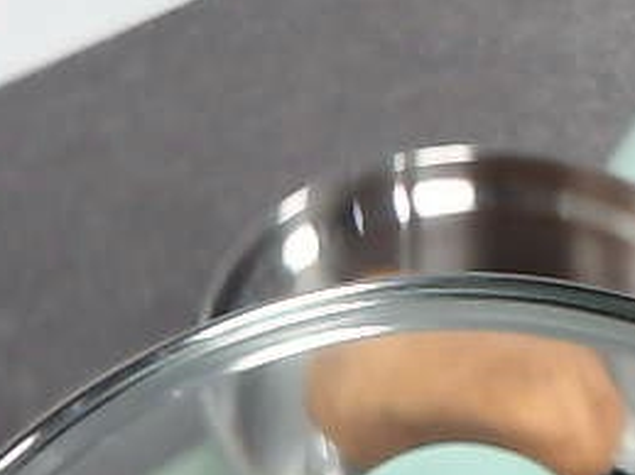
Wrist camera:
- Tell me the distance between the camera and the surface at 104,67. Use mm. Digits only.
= 672
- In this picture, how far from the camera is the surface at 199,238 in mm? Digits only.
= 551
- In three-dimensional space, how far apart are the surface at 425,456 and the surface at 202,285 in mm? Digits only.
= 415
